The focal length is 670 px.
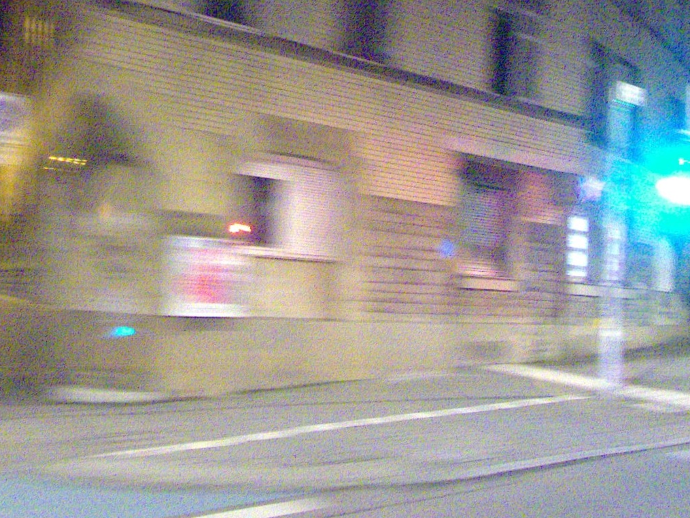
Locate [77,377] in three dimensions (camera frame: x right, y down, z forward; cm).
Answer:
(-366, 155, 896)

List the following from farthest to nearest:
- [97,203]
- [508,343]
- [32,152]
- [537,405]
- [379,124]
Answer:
[508,343]
[32,152]
[379,124]
[97,203]
[537,405]

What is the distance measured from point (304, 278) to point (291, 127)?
2173 millimetres

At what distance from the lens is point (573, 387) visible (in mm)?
9897

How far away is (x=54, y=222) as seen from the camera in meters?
9.70

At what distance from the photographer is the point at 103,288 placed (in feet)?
30.0

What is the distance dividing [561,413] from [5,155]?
719 cm

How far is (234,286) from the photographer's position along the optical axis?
906 cm

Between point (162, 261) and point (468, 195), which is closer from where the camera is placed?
point (162, 261)

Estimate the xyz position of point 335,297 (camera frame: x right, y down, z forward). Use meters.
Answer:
(-0.17, 0.57, 10.41)

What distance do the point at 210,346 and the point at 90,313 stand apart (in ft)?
5.74

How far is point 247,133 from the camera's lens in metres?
9.52

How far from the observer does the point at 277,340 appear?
965cm

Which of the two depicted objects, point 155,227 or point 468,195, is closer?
point 155,227

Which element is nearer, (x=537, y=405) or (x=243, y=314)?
(x=537, y=405)

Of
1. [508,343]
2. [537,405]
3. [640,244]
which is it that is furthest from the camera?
[640,244]

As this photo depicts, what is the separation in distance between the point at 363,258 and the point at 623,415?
14.1 ft

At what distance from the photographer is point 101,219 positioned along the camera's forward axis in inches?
361

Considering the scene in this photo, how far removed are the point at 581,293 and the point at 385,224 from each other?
5.97 meters

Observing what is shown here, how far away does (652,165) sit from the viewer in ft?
57.1

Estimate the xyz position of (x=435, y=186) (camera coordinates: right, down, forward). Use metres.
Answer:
(1.51, -1.17, 11.40)

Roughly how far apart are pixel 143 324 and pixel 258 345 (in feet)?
5.48

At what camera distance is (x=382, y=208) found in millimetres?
10771
